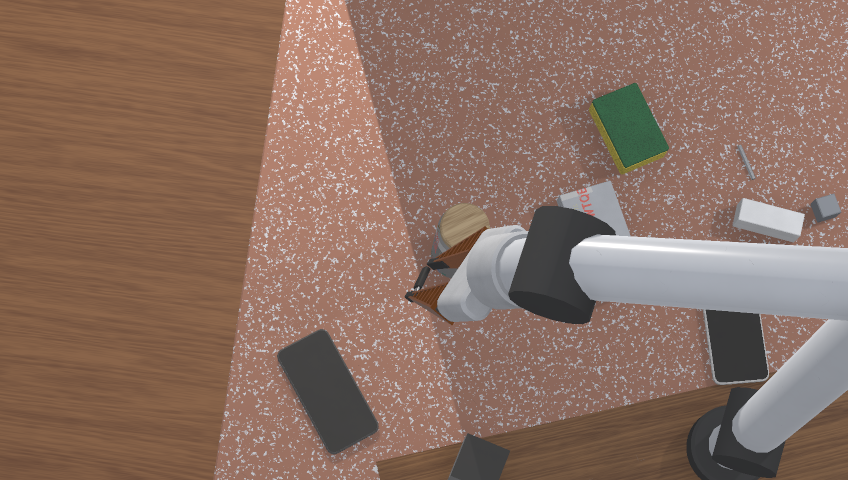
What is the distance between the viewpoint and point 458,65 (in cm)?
229.0

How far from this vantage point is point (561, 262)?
1544 mm

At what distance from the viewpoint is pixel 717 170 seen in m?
2.274

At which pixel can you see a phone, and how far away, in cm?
(327, 391), 215.4 cm

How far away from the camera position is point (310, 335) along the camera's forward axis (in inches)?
85.51

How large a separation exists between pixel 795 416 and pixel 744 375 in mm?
415

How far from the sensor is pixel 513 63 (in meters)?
2.296

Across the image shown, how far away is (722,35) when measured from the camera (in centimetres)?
232.6

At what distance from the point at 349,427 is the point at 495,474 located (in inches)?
7.71

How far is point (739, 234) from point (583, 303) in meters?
0.759

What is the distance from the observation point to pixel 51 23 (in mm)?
2955

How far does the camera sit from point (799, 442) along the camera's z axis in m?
2.182

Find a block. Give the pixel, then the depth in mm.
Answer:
[768, 220], 2224 mm

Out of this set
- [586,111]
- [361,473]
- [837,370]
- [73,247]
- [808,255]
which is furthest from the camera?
[73,247]

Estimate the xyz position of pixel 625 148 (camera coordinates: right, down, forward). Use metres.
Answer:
(0.264, -0.120, 2.236)

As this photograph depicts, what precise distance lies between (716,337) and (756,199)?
0.201 m

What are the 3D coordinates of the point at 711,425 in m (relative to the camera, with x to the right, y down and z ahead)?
(0.361, 0.233, 2.145)

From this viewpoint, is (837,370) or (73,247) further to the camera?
(73,247)

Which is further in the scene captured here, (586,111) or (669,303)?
(586,111)
